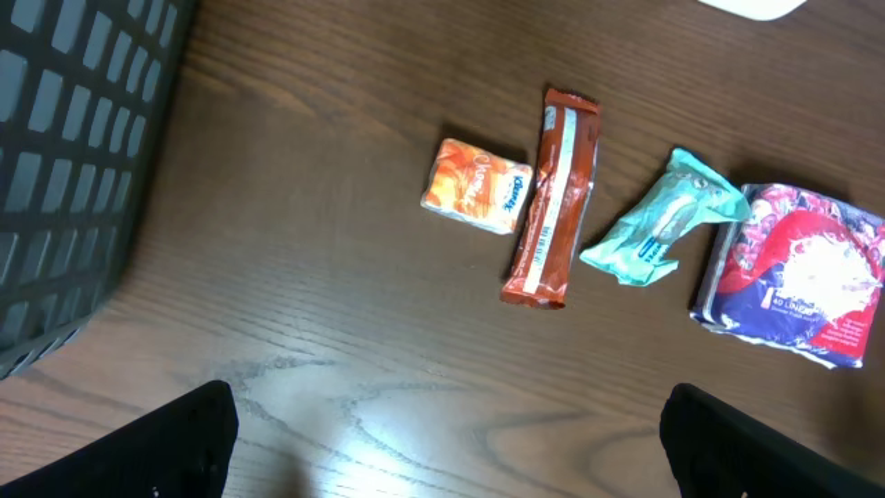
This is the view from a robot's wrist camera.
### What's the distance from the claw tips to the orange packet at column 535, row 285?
10.4 inches.

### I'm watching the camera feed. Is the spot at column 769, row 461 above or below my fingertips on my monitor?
Below.

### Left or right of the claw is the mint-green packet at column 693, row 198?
Right.

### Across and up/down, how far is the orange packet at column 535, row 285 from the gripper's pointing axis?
Right by 2.7 inches, down by 4.2 inches.

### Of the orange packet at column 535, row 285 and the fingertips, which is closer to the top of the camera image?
The orange packet at column 535, row 285.

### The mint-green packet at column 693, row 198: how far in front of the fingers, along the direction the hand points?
10.1 inches.

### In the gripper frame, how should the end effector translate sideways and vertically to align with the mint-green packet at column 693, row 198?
Right by 7.5 inches, down by 1.7 inches.

